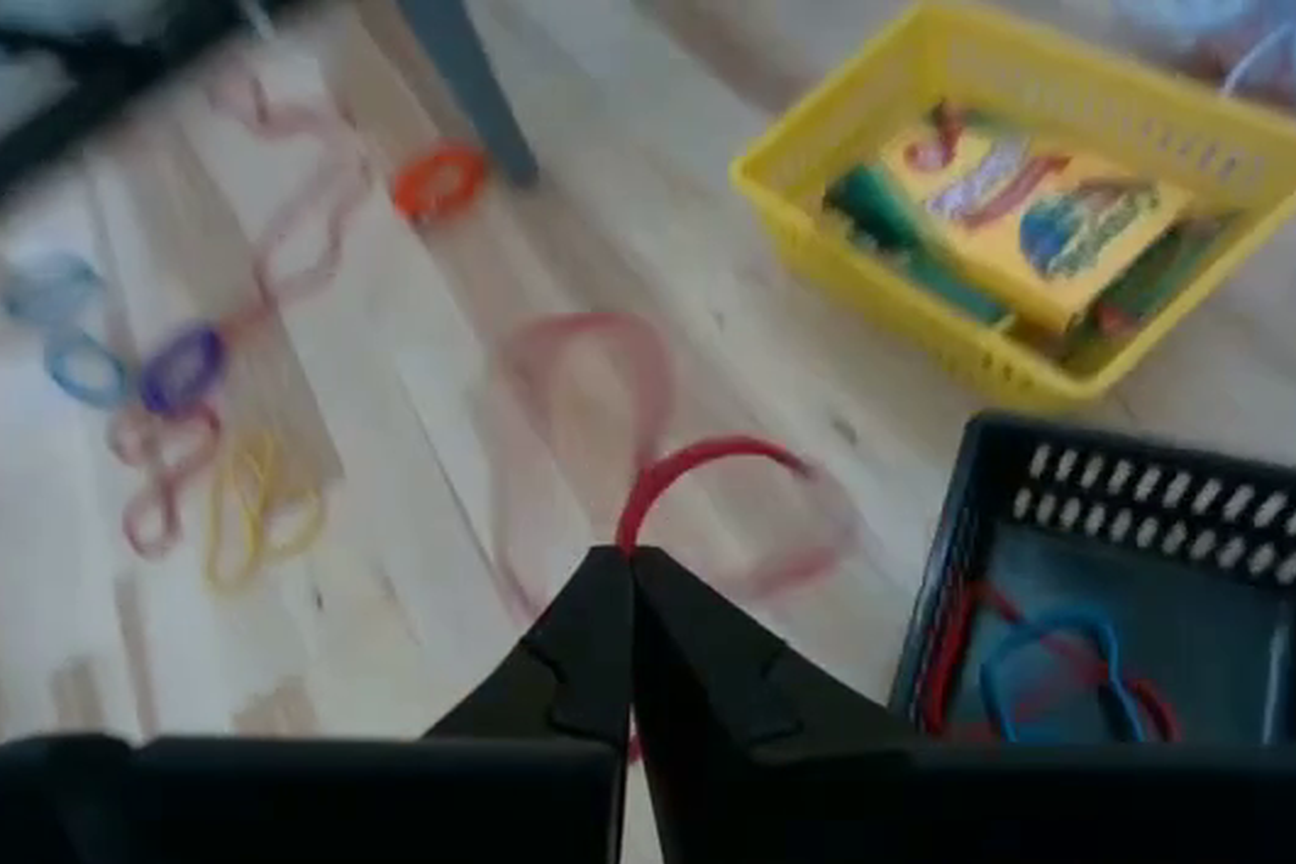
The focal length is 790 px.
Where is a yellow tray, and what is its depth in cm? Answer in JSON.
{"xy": [955, 52], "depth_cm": 31.3}
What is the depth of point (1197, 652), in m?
0.236
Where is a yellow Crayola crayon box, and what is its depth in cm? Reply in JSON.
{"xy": [1026, 208], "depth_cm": 27.1}
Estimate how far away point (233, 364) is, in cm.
43.6
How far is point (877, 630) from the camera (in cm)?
27.1
